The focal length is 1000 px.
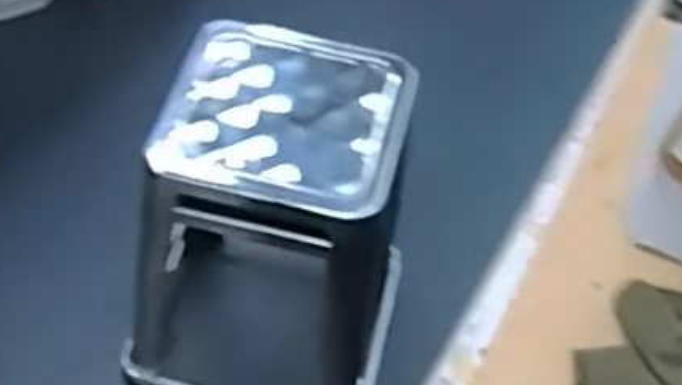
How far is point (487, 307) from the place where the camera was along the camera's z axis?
78.3 centimetres

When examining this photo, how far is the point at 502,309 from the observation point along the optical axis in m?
0.782

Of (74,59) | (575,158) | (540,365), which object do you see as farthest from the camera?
(74,59)

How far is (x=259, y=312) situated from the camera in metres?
1.700

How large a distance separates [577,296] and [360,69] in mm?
554

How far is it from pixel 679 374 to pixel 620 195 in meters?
0.192

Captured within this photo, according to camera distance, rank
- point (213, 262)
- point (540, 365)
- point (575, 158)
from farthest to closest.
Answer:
1. point (213, 262)
2. point (575, 158)
3. point (540, 365)

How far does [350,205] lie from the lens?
113.9 cm

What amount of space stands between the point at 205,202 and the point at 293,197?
0.104m

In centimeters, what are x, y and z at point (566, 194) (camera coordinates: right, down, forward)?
(19.2, 0.2, 87.1)

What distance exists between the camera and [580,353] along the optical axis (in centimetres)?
76.0

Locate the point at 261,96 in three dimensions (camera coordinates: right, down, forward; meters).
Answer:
(-0.099, -0.118, 1.236)

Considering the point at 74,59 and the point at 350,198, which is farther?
the point at 74,59

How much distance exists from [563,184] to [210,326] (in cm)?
98.3

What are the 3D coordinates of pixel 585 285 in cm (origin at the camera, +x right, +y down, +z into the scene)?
(19.4, 7.4, 80.8)

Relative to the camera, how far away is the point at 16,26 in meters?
2.058

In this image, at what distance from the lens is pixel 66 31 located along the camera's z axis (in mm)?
2125

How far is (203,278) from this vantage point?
1730 mm

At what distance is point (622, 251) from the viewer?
0.841m

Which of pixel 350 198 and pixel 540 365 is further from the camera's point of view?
pixel 350 198

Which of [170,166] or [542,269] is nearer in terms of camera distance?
[542,269]

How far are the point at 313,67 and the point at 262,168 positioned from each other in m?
0.159

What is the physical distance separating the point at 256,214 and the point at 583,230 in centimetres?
43.9
